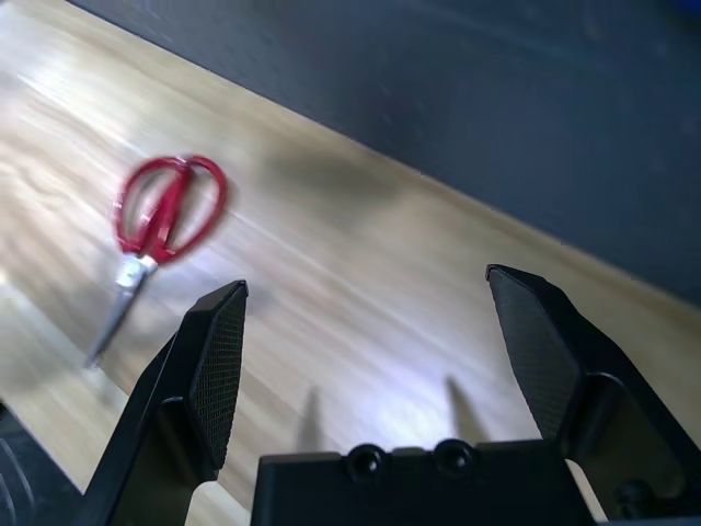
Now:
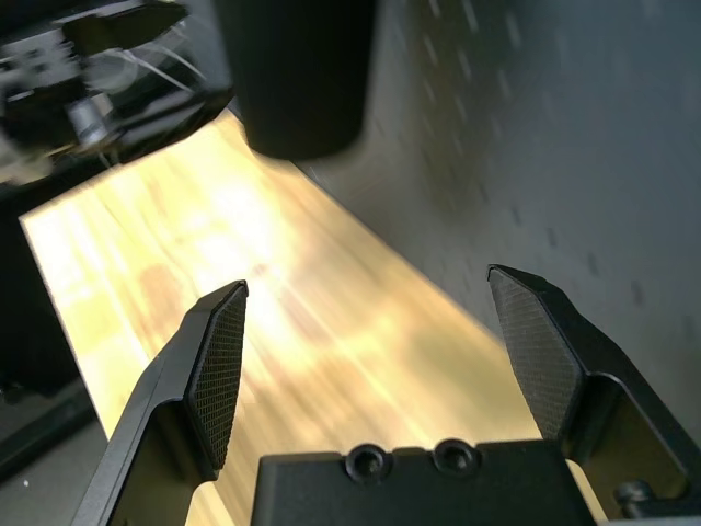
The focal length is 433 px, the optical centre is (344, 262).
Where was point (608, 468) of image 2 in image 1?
on the gripper
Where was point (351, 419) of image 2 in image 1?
[227, 253]
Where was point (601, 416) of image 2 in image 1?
on the gripper
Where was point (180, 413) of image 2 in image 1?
on the gripper
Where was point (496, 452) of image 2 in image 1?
on the gripper
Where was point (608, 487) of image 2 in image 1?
on the gripper
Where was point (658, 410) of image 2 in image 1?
on the gripper
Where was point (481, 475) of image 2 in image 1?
on the gripper
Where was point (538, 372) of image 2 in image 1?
on the gripper
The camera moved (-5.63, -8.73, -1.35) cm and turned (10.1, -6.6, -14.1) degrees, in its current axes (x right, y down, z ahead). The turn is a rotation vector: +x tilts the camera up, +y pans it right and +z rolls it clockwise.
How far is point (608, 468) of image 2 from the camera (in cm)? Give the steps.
Same point in image 1: it moves with the camera, so can't triangulate
Depth ≈ 8.1 cm
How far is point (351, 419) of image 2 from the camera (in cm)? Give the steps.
Same point in image 1: (227, 253)
Lens distortion: small
Without the rotation = (227, 253) rotated by (-10.1, 6.6, 14.1) degrees = (274, 307)
Shift in y = 307 - 419 = -112 px
Pixels from centre = 307 - 262 = 45 px
Depth = (focal length * move down - pixels from centre * move ahead) / shift = (433 * (-8.73) - 45 * (-1.35)) / (-112) = (-3780.09 - (-60.75)) / (-112) = -3719.34 / (-112) = 33.2 cm
